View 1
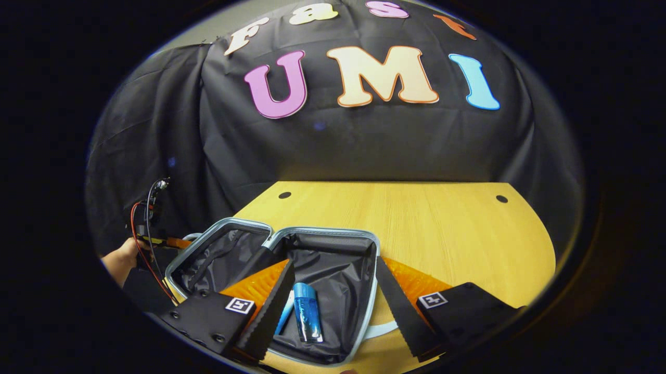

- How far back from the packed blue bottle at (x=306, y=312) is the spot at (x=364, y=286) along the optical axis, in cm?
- ~5.3 cm
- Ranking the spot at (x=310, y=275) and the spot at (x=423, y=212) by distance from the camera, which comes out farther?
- The spot at (x=423, y=212)
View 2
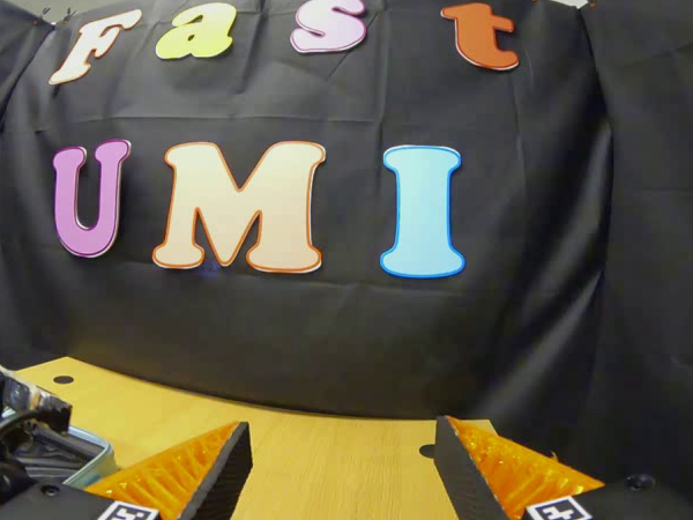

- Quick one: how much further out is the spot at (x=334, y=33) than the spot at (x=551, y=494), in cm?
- ~69.6 cm
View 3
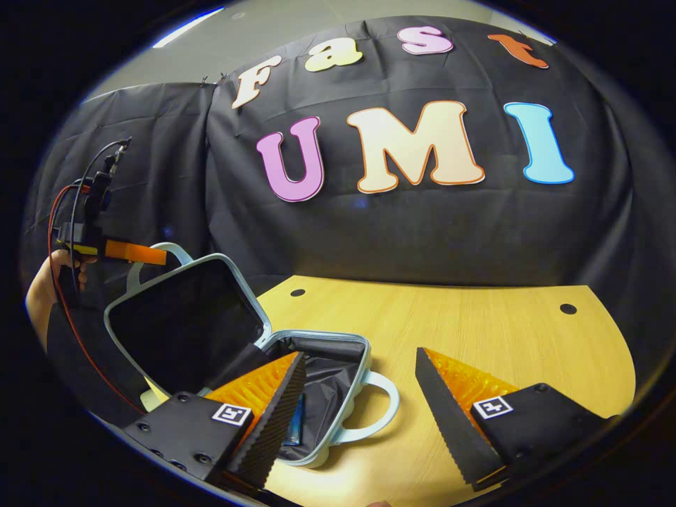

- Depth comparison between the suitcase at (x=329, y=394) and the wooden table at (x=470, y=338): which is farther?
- The wooden table
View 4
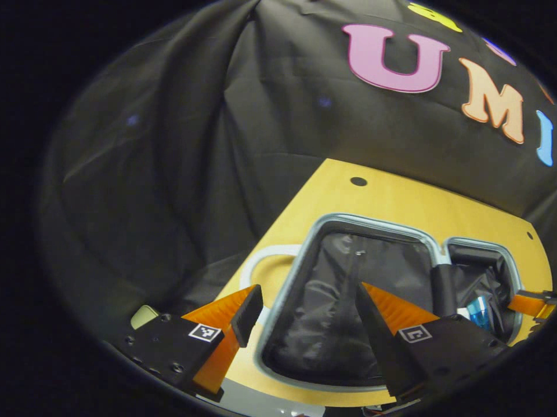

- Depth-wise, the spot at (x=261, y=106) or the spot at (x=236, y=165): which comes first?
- The spot at (x=261, y=106)
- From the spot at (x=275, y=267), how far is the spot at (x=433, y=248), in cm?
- ~27.8 cm
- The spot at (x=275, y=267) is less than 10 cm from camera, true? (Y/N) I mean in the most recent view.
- N
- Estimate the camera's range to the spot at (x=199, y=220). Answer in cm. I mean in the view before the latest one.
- ~87.4 cm
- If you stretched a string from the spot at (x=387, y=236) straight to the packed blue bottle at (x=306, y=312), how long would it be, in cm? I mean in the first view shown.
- ~28.7 cm
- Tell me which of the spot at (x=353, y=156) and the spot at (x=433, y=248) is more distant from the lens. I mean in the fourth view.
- The spot at (x=353, y=156)
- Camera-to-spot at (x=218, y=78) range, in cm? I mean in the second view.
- ~76.5 cm
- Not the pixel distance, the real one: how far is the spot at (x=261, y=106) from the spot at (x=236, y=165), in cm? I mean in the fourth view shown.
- ~28.0 cm
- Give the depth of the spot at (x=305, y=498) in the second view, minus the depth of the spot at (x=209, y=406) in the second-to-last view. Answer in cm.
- 39.0 cm
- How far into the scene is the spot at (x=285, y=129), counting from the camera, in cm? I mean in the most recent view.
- ~63.7 cm
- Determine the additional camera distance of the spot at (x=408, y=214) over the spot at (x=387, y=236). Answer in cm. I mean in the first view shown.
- ~6.3 cm
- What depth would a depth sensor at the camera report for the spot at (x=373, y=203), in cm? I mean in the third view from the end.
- ~75.7 cm
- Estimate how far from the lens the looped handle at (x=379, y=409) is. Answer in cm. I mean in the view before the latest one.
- ~28.8 cm
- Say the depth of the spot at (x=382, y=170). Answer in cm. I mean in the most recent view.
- ~58.4 cm
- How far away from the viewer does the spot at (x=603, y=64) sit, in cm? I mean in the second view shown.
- ~70.1 cm
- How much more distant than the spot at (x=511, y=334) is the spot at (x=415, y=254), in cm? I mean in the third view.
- ~29.9 cm
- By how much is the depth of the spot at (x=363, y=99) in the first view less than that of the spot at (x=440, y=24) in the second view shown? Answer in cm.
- 26.8 cm
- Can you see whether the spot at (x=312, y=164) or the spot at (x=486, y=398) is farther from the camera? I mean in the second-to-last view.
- The spot at (x=312, y=164)
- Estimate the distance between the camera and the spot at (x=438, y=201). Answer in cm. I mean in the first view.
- ~48.8 cm
